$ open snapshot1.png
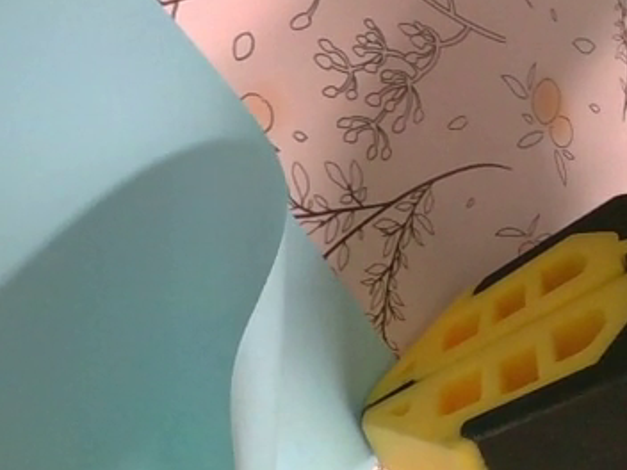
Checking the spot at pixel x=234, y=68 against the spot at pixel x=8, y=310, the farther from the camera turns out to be the spot at pixel x=234, y=68.
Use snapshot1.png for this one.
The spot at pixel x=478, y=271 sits 7.1 inches from the camera.
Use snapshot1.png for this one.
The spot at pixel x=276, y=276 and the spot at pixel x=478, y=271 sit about 2.4 inches from each other.
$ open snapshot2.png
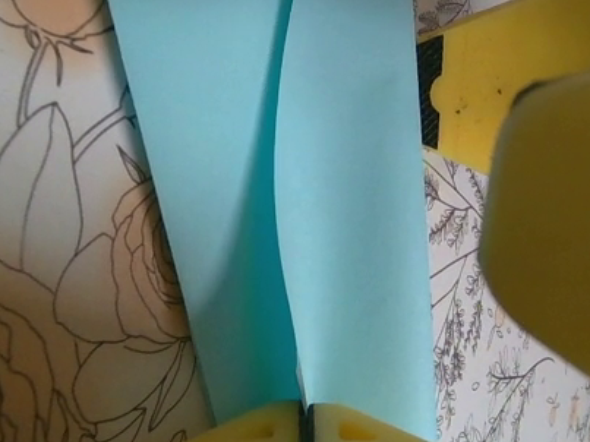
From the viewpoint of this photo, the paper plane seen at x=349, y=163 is 4.1 inches away.
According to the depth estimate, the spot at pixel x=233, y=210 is 3.5 inches from the camera.
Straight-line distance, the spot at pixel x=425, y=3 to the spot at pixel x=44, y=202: 4.4 inches.
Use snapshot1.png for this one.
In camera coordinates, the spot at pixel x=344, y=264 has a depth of 6.1 inches.
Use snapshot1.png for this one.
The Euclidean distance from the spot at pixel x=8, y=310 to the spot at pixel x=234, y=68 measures 2.5 inches.
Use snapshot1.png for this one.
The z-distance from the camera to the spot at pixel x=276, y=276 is 5.6 inches.
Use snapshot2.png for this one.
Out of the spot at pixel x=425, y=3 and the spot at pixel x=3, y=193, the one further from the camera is the spot at pixel x=425, y=3.
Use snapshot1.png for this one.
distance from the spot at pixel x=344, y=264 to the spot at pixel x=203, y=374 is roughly 1.6 inches
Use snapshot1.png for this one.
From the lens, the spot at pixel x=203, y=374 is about 5.2 inches away.
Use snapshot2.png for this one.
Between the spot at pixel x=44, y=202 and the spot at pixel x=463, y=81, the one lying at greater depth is the spot at pixel x=463, y=81.
